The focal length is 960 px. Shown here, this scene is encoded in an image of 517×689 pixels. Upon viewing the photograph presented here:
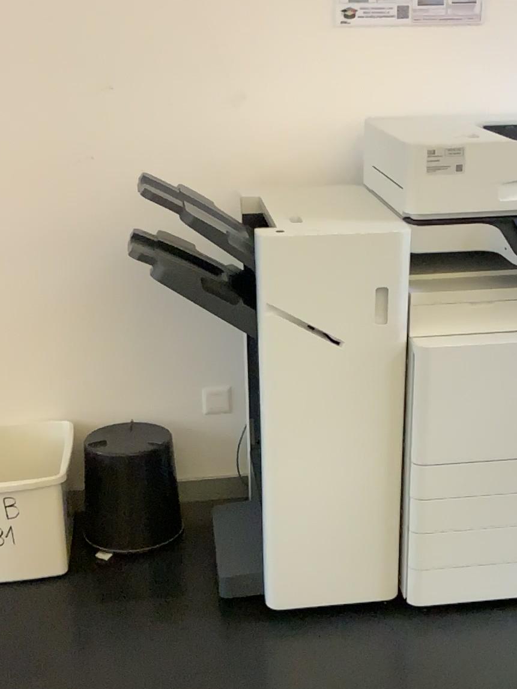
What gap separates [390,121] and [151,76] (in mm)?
680

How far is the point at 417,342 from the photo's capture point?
219cm

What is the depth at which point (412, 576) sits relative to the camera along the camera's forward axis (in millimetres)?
2403

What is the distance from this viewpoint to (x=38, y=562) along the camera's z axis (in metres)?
2.65

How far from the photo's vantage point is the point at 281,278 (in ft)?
7.03

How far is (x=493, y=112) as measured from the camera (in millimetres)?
2777

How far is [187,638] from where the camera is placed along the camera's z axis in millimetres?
2376

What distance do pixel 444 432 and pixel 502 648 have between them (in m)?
0.56

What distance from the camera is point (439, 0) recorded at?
8.78ft

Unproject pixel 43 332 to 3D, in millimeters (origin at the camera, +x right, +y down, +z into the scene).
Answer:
(-625, -31, 2849)

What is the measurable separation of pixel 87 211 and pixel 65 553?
997 mm

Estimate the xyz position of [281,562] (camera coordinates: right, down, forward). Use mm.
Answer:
(58, 544, 2366)

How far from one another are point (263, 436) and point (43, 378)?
0.92 metres

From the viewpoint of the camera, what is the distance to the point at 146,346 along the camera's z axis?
2903 millimetres

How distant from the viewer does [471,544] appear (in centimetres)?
237

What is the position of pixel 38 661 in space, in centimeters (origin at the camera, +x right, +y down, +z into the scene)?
(-53, 76, 231)

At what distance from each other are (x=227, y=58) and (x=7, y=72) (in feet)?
1.91
